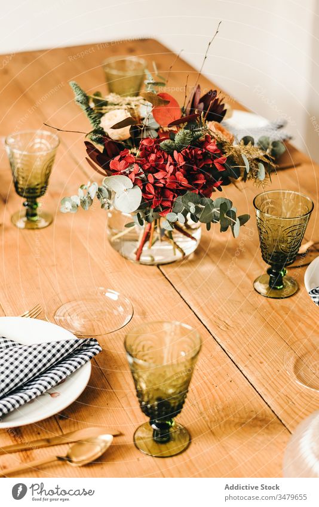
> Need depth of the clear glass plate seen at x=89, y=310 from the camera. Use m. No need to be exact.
1.31 m.
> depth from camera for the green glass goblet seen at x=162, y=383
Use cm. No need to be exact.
106 cm.
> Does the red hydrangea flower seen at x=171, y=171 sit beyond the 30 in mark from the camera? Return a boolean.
True
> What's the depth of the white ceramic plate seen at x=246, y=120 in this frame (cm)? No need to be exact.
174 cm.
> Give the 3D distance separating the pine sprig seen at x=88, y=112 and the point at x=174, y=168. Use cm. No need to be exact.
22 cm.
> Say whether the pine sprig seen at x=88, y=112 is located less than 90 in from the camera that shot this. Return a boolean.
True
